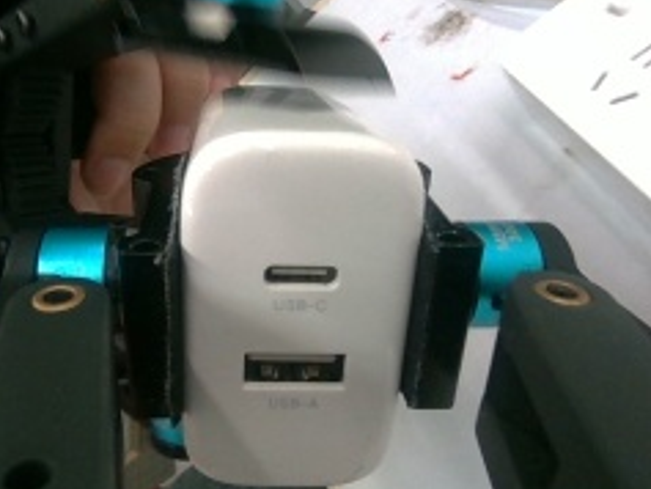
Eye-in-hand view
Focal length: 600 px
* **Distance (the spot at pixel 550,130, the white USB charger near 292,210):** 7.4 in
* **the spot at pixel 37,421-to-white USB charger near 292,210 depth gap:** 1.2 in
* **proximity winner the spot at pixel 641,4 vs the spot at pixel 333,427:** the spot at pixel 333,427
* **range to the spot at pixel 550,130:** 9.5 in
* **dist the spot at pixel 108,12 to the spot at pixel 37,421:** 3.0 in
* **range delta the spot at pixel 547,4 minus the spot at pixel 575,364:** 9.0 in
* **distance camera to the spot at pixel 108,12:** 4.0 in
